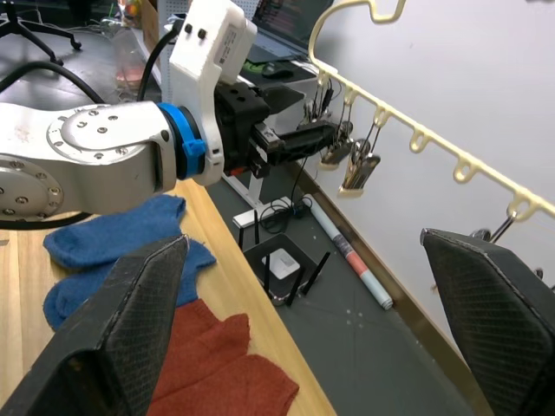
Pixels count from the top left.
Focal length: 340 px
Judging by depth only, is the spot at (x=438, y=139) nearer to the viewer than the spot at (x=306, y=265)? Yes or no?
yes
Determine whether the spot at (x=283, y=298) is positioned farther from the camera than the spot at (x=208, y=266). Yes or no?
yes
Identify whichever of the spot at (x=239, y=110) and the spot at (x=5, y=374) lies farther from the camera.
the spot at (x=5, y=374)
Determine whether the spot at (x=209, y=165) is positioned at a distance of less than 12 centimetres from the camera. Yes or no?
no
